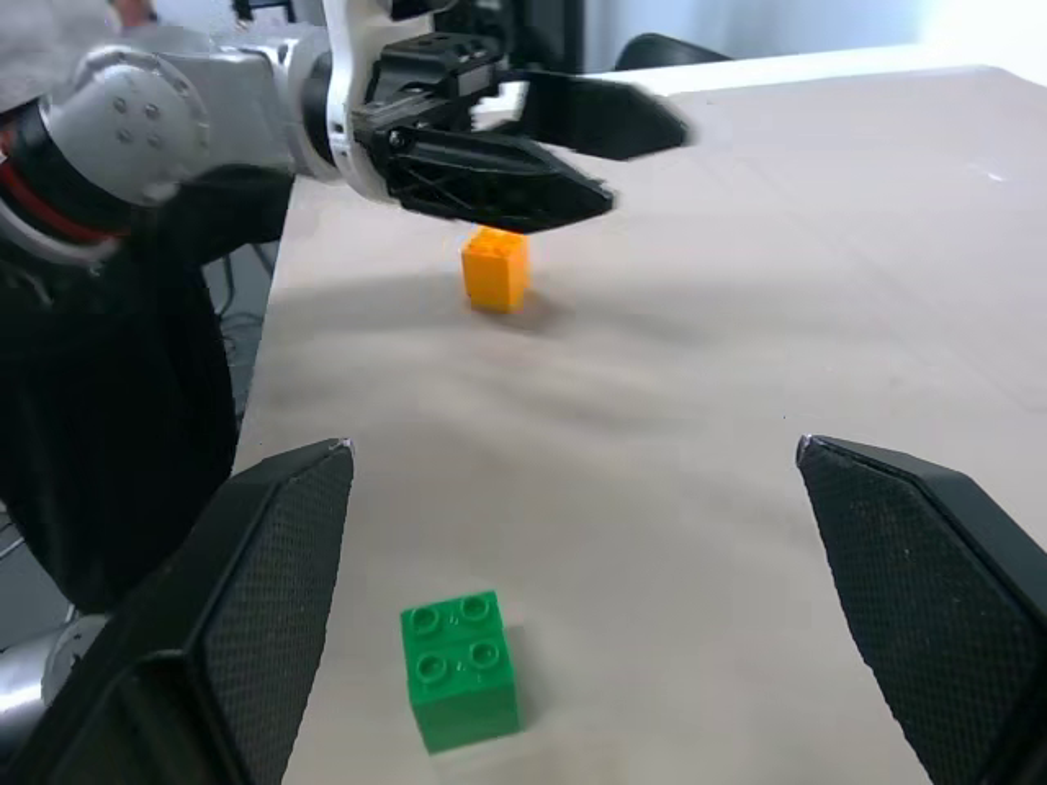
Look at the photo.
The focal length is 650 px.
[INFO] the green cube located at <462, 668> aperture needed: 0.030 m
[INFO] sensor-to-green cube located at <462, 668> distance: 0.184 m
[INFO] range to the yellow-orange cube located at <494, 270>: 0.364 m
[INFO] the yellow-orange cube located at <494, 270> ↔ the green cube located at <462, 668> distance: 0.233 m
